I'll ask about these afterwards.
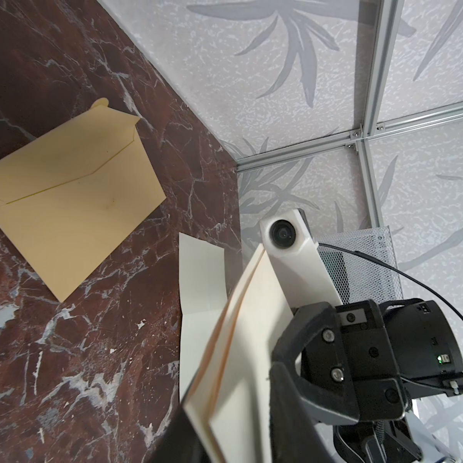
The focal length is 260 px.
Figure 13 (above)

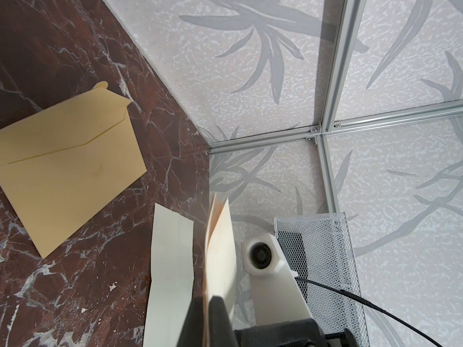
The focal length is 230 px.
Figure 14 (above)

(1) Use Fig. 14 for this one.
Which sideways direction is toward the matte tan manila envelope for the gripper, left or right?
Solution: Left
